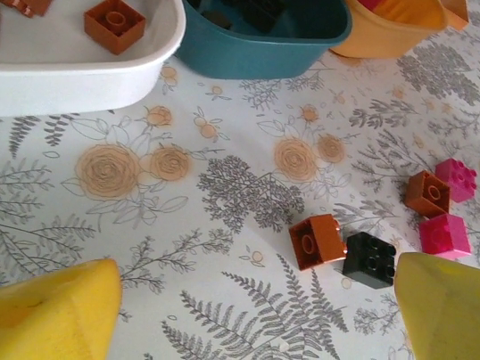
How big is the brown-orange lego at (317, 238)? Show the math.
Real span ≈ 3.0 cm
Edges: (311, 217), (324, 263)
Apparent span = √((324 - 311)² + (263 - 217)²) = 48 px
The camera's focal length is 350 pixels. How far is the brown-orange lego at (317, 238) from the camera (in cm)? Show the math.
Depth = focal length · real span / apparent span = 350 · 3.0 / 48 = 21.9 cm
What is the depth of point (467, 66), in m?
0.495
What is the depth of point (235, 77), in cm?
29.9
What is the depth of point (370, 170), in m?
0.323
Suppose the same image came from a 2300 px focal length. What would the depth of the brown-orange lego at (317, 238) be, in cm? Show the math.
Depth = focal length · real span / apparent span = 2300 · 3.0 / 48 = 143.8 cm
